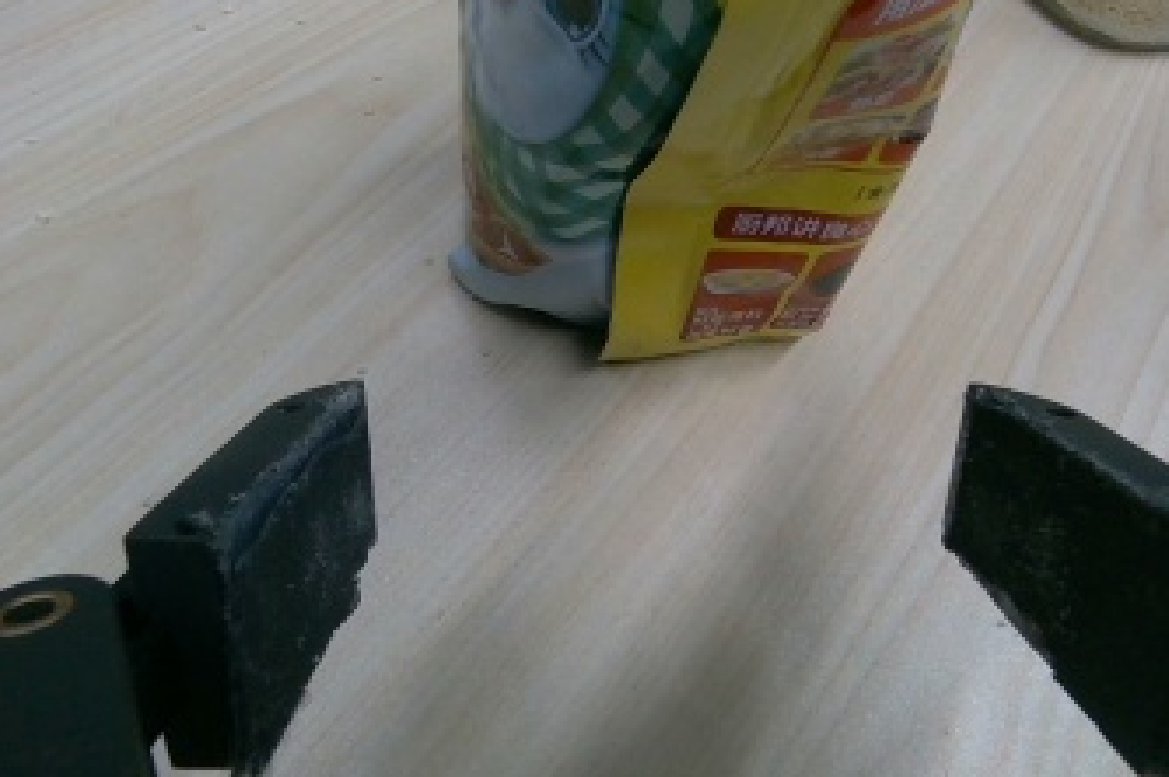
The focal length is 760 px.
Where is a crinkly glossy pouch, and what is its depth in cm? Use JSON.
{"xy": [701, 92], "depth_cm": 8.5}
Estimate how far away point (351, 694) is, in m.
0.12
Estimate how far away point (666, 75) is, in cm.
8.3
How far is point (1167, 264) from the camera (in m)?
0.18
